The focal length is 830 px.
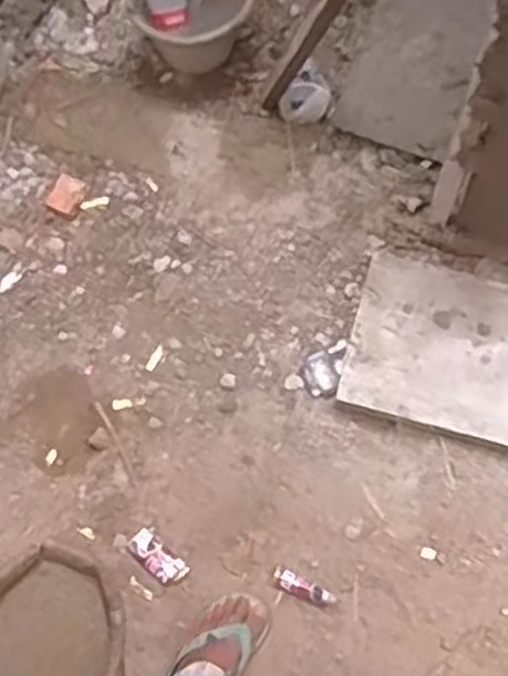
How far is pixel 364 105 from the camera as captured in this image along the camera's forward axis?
65.60 inches

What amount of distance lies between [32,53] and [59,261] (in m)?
0.497

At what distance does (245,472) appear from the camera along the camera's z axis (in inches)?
57.07

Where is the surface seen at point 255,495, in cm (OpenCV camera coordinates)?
(0.2, 27.5, 143.5)

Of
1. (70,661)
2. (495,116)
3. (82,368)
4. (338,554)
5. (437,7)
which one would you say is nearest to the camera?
(70,661)

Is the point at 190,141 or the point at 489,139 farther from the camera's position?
the point at 190,141

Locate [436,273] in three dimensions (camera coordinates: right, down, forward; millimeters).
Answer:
(328, -115, 1489)

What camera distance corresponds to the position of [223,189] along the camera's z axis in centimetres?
164.8

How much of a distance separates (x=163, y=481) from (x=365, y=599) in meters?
0.399

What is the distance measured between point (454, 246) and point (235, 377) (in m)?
0.472

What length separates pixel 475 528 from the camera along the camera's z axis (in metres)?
1.396

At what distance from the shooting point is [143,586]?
137.6 centimetres

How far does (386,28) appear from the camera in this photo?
1.723 metres

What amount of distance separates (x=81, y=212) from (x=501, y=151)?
804 millimetres

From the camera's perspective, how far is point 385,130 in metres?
1.652

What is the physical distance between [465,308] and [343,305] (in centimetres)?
22.1

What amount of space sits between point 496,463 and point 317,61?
0.908m

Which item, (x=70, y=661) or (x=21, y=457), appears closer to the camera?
(x=70, y=661)

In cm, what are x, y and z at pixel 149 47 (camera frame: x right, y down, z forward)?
(-22.9, -64.0, 183.3)

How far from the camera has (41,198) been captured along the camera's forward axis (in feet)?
5.390

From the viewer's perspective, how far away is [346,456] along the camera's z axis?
143.9cm

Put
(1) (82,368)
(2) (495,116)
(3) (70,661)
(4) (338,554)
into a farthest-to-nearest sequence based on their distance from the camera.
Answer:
(1) (82,368)
(4) (338,554)
(2) (495,116)
(3) (70,661)

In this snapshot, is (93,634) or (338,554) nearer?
(93,634)
